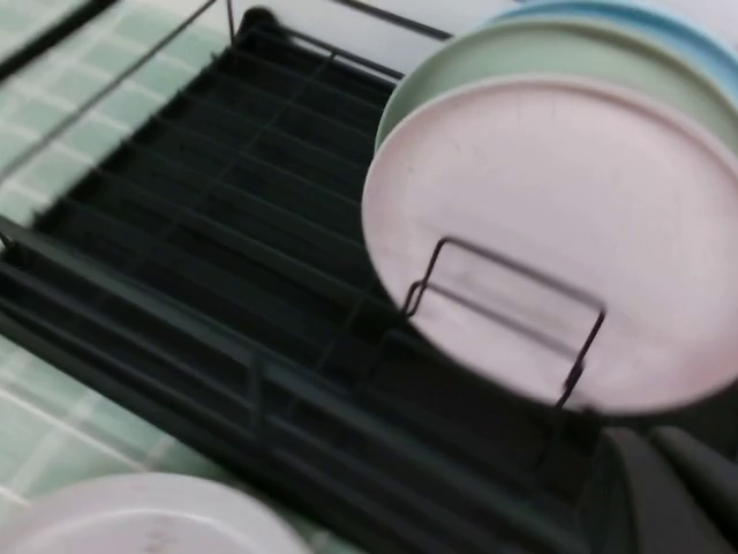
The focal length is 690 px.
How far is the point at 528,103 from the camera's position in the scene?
27.6 cm

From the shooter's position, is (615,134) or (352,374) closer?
(615,134)

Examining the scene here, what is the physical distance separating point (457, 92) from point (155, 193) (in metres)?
0.249

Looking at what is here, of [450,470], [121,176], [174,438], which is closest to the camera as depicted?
[450,470]

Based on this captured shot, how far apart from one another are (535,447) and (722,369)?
0.364 feet

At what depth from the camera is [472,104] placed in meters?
0.288

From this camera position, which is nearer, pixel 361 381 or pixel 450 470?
pixel 450 470

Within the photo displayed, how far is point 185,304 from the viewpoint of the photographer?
1.359 ft

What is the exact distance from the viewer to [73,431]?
1.208 feet

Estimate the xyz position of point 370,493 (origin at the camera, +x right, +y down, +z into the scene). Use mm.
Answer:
(6, 107, 357)

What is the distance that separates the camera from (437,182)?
1.075 feet

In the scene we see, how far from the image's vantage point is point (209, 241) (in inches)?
17.36

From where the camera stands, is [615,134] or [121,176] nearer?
[615,134]

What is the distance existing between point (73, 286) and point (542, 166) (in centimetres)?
27.7

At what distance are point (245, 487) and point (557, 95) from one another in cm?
24.1

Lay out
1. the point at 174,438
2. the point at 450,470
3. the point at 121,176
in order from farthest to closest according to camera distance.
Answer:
1. the point at 121,176
2. the point at 174,438
3. the point at 450,470

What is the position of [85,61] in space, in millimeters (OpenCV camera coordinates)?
(-205, -168, 527)

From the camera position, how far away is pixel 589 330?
342 mm

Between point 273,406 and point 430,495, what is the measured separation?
3.76 inches

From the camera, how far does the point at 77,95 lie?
507 millimetres

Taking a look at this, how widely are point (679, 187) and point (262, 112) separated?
323mm

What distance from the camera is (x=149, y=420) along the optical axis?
37.3 centimetres

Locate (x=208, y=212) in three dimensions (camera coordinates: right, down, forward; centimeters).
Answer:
(-9.8, -4.7, 45.3)
